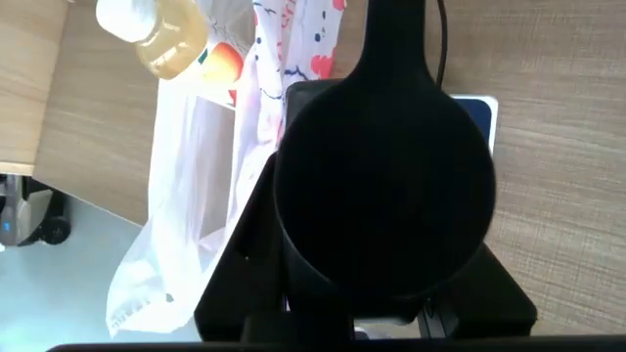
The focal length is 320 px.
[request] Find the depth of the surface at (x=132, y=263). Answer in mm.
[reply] 286 millimeters.
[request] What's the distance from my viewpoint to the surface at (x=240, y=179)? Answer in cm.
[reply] 29.3 centimeters.
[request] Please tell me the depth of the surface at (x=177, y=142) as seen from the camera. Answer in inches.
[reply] 13.2 inches.
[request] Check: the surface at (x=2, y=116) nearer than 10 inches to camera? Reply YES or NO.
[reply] NO.
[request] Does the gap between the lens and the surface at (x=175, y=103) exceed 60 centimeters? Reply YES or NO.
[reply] NO.
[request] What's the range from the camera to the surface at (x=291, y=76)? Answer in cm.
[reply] 29.6 centimeters.
